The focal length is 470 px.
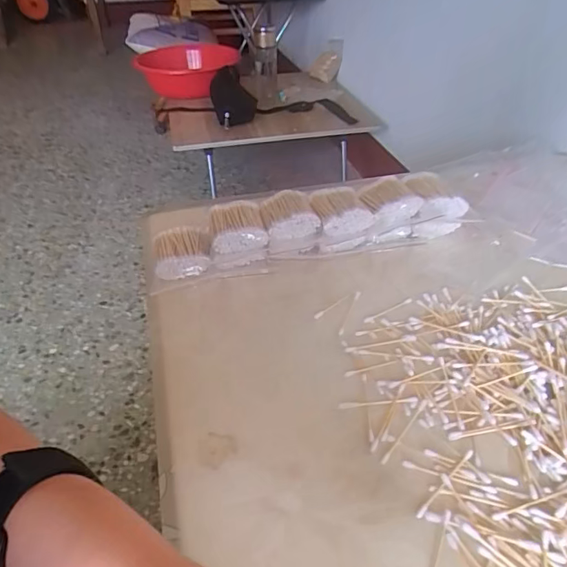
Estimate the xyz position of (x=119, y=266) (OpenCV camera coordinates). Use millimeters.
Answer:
(-437, -46, 1243)

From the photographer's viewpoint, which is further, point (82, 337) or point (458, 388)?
point (82, 337)

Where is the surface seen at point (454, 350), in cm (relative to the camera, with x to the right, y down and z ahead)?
(15.9, 6.3, 43.4)

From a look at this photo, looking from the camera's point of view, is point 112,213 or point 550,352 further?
point 112,213

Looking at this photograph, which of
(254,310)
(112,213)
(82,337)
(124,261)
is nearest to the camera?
(254,310)

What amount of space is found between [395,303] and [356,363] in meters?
0.096

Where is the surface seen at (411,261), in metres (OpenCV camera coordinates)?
(0.152, -0.027, 0.559)

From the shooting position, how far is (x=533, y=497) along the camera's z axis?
334mm

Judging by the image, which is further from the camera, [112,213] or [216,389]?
[112,213]

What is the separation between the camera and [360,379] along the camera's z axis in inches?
16.60

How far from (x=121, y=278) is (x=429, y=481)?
3.331 feet

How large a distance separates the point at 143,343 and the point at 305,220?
0.631 metres

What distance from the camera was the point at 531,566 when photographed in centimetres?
30.3

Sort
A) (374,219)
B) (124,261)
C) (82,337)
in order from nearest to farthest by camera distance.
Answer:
(374,219) < (82,337) < (124,261)

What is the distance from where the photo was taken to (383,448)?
0.369 m

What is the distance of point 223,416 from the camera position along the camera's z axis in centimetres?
39.8

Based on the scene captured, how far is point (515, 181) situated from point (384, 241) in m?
0.235

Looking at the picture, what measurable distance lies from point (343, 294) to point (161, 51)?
1514mm

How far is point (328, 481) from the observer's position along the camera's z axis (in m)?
0.356

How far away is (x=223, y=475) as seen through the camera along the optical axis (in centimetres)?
35.9

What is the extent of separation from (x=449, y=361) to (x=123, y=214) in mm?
1265

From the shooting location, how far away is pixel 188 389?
0.421m

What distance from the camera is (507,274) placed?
52.6 cm
